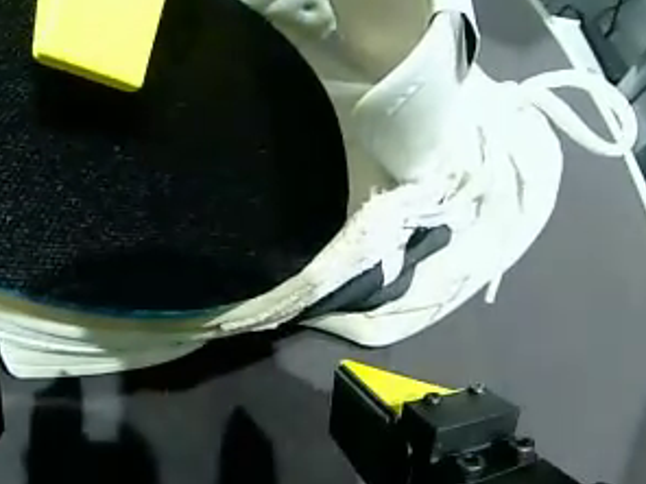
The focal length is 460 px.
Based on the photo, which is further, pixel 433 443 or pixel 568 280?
pixel 568 280

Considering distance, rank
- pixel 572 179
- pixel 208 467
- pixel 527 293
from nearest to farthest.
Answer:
pixel 208 467 → pixel 527 293 → pixel 572 179

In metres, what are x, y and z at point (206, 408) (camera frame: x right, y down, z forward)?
(-0.044, 0.070, 0.178)

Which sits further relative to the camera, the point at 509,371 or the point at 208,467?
the point at 509,371

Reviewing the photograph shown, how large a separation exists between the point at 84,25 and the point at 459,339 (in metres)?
0.217

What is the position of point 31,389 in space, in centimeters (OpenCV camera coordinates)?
(-11.4, 6.4, 15.4)

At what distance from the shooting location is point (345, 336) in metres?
0.202

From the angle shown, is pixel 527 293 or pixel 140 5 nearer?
pixel 140 5

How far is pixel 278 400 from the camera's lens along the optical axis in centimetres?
18.9

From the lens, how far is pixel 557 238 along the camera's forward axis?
277 millimetres

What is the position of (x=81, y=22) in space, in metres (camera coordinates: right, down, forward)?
(-0.036, -0.035, 0.059)

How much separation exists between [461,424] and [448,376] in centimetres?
14.6

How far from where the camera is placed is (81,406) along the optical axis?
0.526 ft

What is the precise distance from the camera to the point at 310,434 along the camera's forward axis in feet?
0.618

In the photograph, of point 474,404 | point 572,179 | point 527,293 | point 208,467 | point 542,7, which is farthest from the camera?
point 542,7

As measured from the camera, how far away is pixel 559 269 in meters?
0.269

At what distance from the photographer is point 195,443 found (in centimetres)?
17.1

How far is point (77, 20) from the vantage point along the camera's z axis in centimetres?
5.9

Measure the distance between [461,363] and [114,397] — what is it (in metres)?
0.164

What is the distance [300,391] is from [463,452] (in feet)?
0.395

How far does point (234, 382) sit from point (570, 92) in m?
0.355

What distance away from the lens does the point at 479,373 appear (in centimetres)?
22.5
